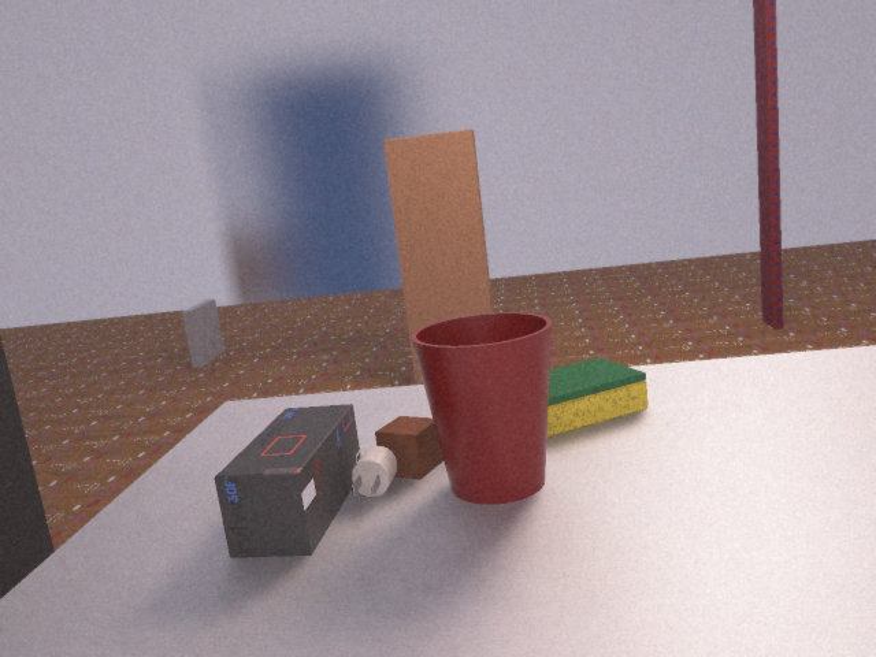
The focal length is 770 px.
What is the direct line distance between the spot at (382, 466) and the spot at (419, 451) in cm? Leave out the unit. 3.3
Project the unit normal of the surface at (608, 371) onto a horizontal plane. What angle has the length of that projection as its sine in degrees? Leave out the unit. 0
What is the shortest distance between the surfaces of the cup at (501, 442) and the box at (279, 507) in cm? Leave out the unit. 6.2
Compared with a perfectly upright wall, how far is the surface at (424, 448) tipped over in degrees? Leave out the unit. 0
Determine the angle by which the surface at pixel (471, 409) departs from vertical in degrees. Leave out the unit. 7
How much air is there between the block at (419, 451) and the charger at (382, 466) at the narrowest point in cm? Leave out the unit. 0.4
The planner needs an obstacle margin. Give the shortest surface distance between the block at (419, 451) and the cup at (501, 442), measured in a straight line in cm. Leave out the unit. 1.9
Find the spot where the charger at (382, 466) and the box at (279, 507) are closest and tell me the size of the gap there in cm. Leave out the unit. 0.5
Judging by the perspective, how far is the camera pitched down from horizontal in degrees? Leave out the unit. 13
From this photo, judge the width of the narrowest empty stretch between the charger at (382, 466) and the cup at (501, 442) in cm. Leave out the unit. 3.6
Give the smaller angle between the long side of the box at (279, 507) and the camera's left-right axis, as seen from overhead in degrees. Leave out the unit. 81
